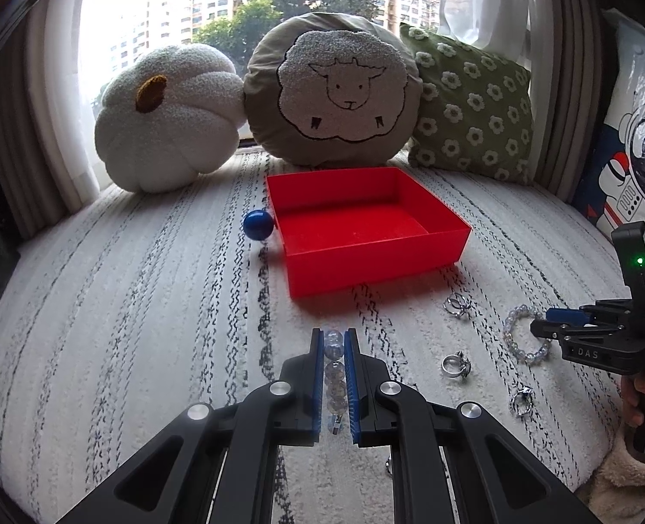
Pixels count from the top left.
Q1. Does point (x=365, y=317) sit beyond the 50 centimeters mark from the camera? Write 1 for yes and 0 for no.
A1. 0

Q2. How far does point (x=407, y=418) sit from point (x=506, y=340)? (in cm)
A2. That's roughly 20.7 centimeters.

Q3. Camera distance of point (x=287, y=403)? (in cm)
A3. Its depth is about 7.3 centimeters.

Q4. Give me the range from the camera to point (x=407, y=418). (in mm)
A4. 63 millimeters from the camera.

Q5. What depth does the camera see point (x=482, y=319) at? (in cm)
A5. About 22.3 centimeters from the camera.

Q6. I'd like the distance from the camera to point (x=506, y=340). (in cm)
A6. Around 20.0 centimeters.

